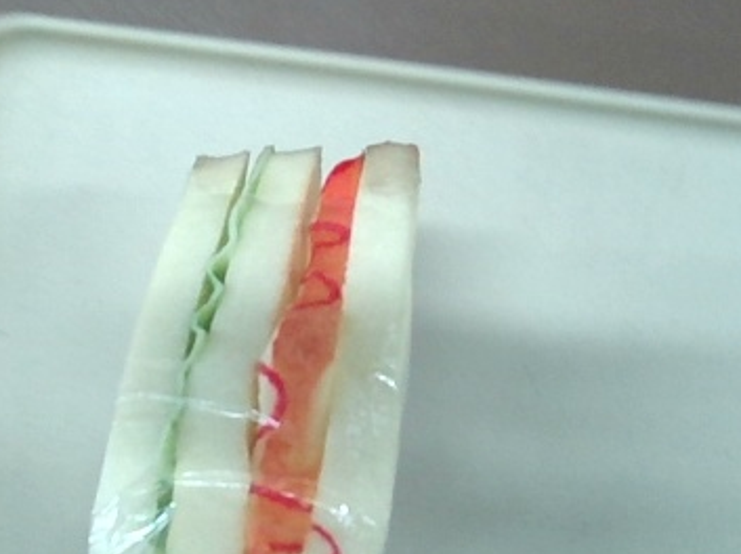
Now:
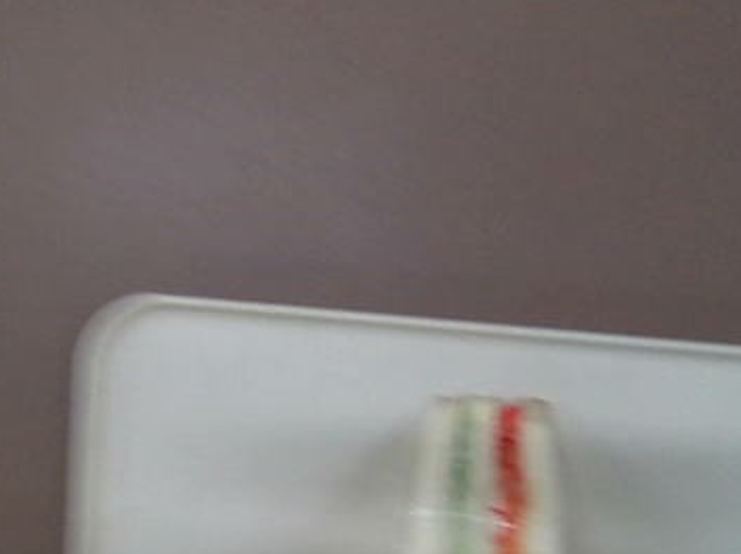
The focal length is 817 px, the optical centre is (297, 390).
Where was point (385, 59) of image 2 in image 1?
out of view
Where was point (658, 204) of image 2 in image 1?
out of view
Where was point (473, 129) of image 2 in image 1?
out of view
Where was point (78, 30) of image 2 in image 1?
out of view
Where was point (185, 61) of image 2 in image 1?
out of view
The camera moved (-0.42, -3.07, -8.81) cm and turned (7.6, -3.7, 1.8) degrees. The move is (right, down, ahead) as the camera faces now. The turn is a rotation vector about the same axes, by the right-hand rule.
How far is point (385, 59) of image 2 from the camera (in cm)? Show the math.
Same point in image 1: out of view, so can't triangulate
Depth ≈ 33.5 cm
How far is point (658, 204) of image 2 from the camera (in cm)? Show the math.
Same point in image 1: out of view, so can't triangulate
Depth ≈ 33.0 cm
